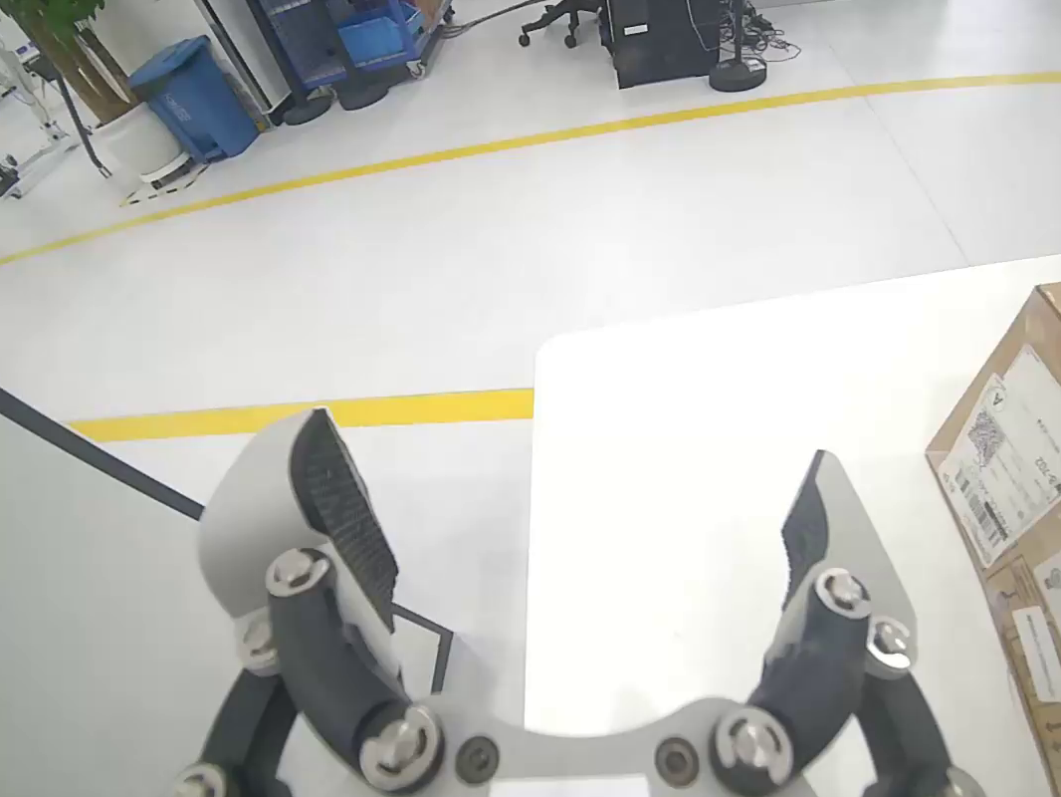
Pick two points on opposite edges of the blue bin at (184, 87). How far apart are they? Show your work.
Actual size ~ 39.0 cm
Edges: (165, 122), (230, 85)
Size in pixels = sqrt((230 - 165)**2 + (122 - 85)**2) = 75 px
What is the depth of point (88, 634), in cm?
30.2
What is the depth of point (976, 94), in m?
1.72
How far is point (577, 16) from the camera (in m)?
2.66
